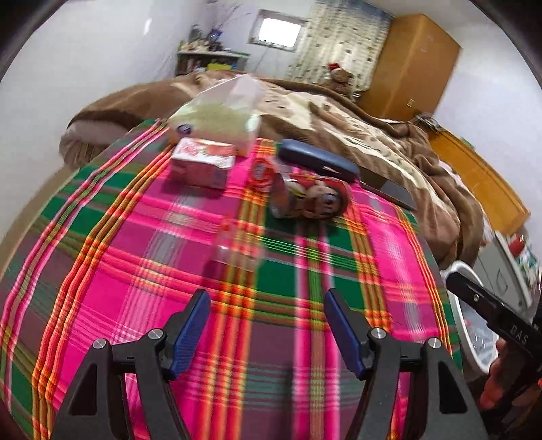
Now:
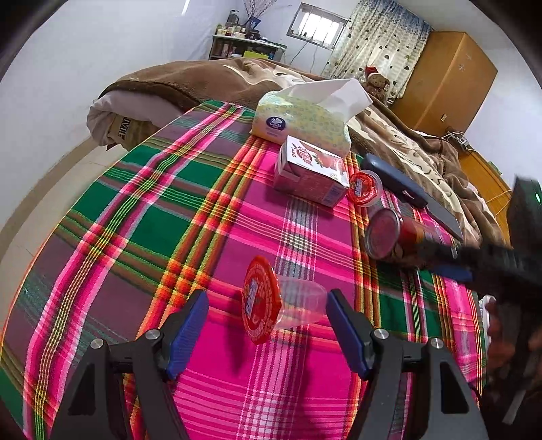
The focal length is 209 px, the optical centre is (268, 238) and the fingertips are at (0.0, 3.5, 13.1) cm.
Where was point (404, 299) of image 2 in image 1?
[296, 264]
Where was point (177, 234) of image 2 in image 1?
[95, 221]
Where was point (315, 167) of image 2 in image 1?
[199, 157]
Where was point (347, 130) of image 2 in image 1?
[256, 122]
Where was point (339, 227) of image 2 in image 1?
[226, 204]
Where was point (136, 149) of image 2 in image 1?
[83, 169]
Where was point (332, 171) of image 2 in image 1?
[218, 158]
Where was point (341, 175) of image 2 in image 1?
[227, 159]
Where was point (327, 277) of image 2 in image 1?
[197, 243]
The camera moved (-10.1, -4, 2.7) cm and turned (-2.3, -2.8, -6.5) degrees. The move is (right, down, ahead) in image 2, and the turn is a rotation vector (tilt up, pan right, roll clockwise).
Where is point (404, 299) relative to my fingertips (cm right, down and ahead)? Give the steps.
Match in image 1: (296, 264)
Lens distortion: too large to triangulate
Depth: about 16.9 cm
Right of the camera: about 13.5 cm
Down from the camera: about 6.1 cm
From the fingertips = (right, down, depth) - fingertips = (13.5, 6.1, 16.9) - (0.0, 3.5, 13.1) = (13.5, 2.6, 3.8) cm
Between the fingers? no
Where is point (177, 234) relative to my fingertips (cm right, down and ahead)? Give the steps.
Match in image 1: (95, 221)
Lens distortion: too large to triangulate
Depth: about 13.9 cm
Right of the camera: about -6.5 cm
Down from the camera: about -0.3 cm
From the fingertips = (right, down, depth) - fingertips = (-6.5, -0.3, 13.9) - (0.0, 3.5, 13.1) = (-6.5, -3.8, 0.8) cm
Between the fingers? no
